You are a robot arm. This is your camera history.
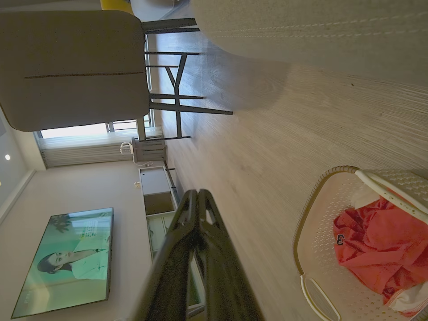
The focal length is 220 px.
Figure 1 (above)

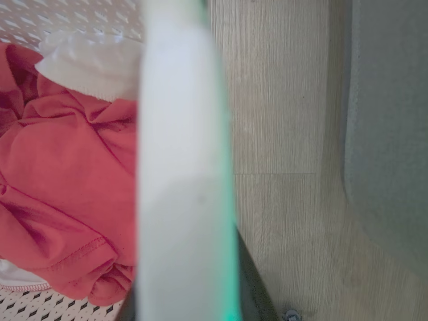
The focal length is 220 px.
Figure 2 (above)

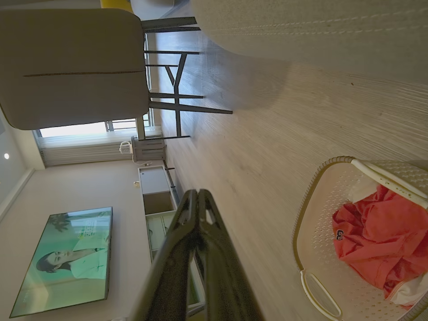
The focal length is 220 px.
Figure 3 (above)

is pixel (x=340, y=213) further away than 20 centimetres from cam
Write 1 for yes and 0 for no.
1
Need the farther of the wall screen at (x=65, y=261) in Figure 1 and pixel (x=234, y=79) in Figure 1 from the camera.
the wall screen at (x=65, y=261) in Figure 1
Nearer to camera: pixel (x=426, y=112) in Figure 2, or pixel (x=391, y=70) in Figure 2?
pixel (x=426, y=112) in Figure 2
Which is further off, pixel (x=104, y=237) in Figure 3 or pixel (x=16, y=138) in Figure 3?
pixel (x=16, y=138) in Figure 3
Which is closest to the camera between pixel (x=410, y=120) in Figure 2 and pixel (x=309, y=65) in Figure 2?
pixel (x=410, y=120) in Figure 2
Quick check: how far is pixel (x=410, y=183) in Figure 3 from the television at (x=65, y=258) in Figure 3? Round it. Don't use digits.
two hundred sixty centimetres
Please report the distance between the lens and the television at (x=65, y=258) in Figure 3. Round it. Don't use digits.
two hundred two centimetres
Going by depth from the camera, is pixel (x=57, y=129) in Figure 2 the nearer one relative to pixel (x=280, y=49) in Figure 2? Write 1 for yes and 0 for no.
1
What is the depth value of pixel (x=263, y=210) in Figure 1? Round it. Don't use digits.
ninety-five centimetres
